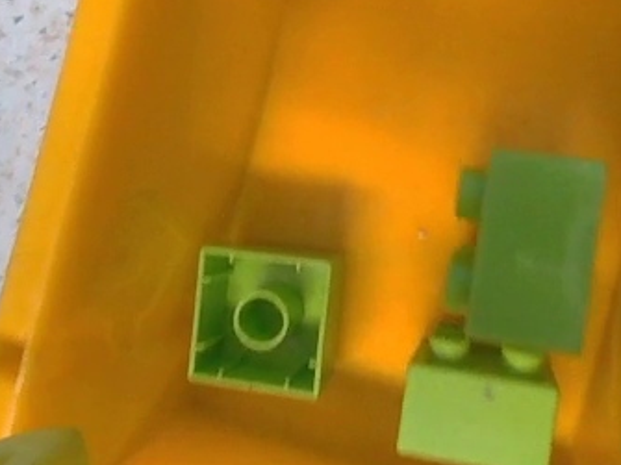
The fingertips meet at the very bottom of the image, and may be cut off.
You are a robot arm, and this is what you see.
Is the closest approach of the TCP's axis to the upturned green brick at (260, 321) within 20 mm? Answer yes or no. No.
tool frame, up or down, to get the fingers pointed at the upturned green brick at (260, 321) Down.
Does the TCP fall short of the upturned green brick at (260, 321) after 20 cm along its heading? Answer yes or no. No.
